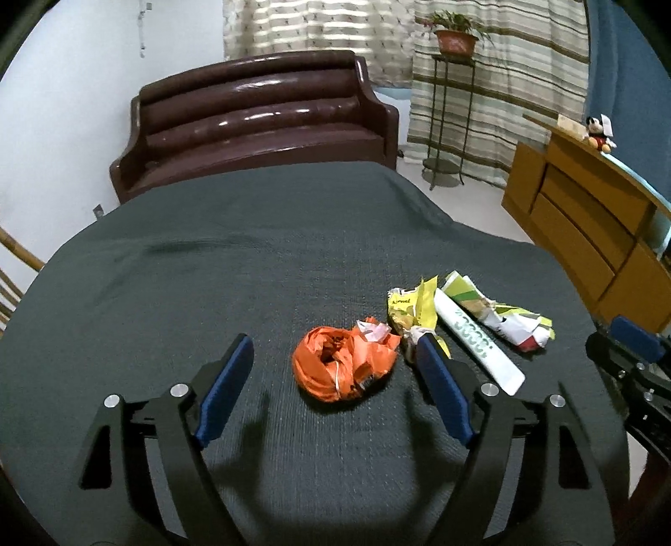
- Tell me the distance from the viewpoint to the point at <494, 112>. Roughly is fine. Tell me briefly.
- About 1.3m.
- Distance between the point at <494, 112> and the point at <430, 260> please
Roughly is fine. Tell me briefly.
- I'd say 1.9m.
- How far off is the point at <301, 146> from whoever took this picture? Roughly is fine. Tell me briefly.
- The depth is 1.4m.
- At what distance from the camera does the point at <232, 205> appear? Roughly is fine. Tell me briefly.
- The point at <232, 205> sits about 0.3m away.
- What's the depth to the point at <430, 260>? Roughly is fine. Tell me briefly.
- The depth is 0.2m.
